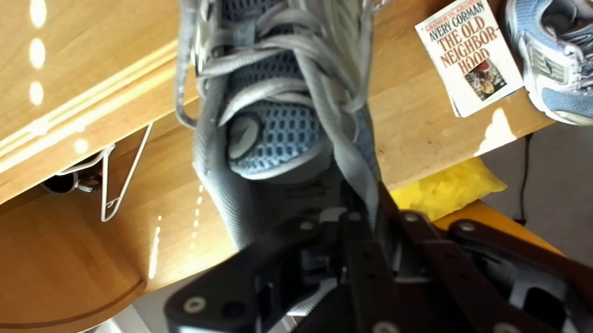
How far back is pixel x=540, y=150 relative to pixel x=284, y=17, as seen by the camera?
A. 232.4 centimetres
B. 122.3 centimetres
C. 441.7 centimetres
B
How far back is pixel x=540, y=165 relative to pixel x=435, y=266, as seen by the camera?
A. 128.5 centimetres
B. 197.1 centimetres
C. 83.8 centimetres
A
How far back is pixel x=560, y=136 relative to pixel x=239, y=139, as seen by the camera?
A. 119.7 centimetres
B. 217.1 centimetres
A
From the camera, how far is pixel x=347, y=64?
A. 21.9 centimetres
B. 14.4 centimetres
B
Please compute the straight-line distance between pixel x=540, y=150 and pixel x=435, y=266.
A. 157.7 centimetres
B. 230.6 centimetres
A
